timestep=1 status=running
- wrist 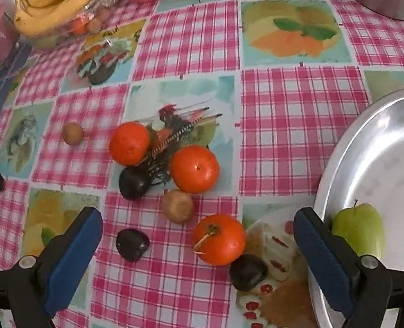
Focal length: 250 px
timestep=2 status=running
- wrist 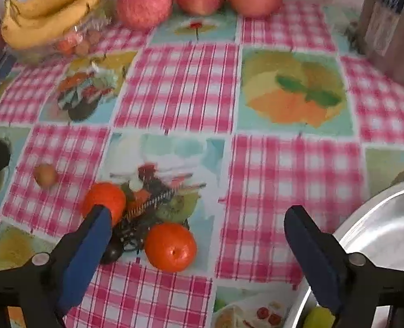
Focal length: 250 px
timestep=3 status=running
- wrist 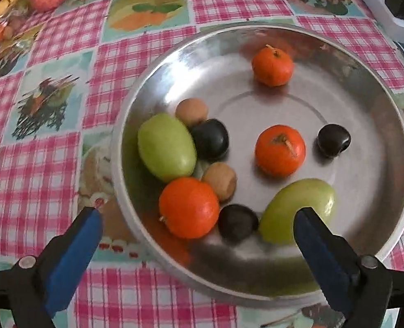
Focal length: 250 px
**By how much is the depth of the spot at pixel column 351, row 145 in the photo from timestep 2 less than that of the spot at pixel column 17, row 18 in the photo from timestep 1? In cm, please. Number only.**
9.0

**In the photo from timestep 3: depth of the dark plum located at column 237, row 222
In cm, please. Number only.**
15.7

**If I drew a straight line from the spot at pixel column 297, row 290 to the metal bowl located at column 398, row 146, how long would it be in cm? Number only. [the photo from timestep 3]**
13.4

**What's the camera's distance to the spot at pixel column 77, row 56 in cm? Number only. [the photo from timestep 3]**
26.4

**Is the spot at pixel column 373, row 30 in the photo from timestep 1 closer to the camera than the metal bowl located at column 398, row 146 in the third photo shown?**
No.

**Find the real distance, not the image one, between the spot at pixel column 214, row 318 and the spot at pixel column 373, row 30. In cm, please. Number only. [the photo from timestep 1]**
32.6

